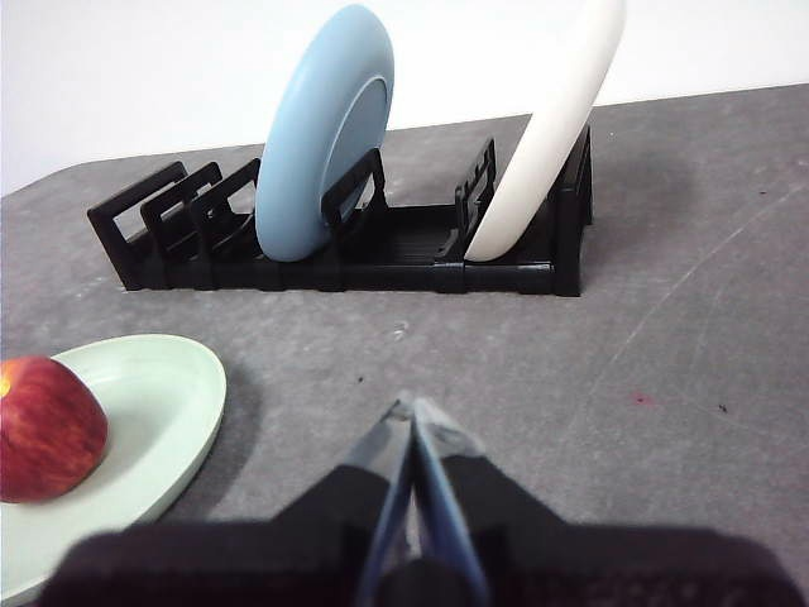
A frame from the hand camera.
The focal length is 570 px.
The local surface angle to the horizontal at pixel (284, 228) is 58 deg.
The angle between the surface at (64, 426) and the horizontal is 85 deg.
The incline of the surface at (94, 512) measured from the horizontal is 2 deg.
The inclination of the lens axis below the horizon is 32 deg.
